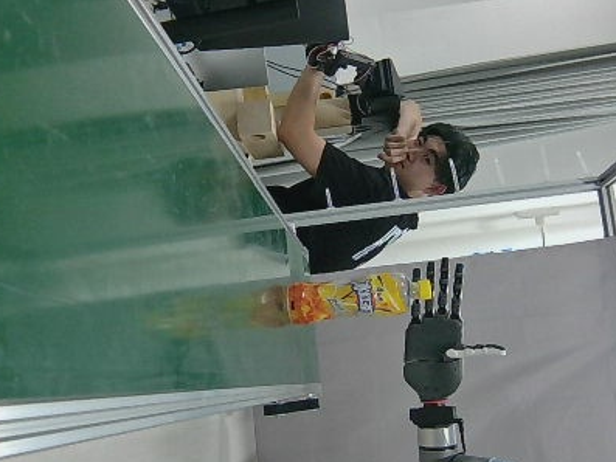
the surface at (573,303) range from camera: 65.4 inches
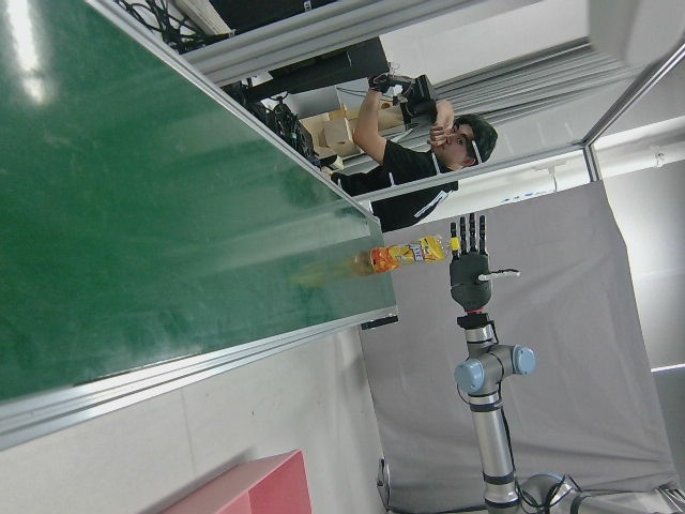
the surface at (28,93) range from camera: 10.1 inches
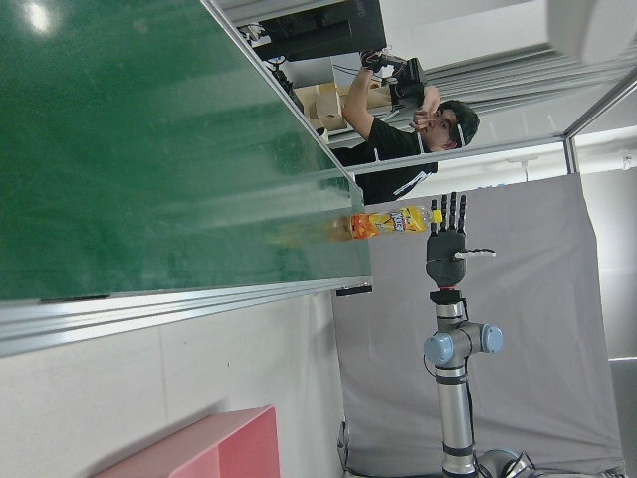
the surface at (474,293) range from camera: 64.2 inches
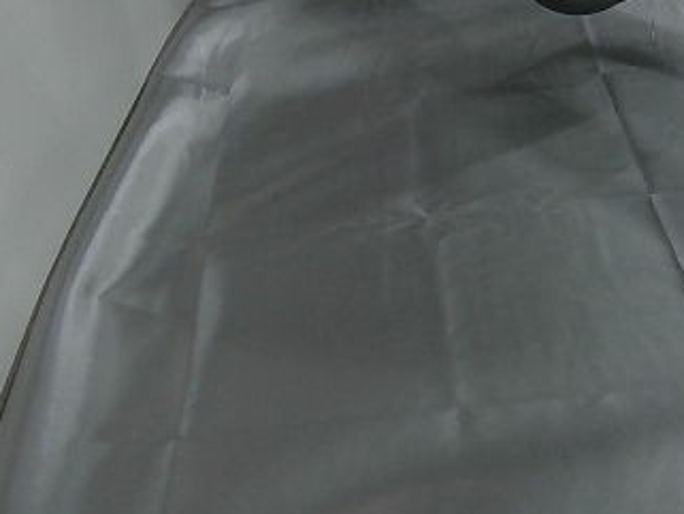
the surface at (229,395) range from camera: 26.4 inches
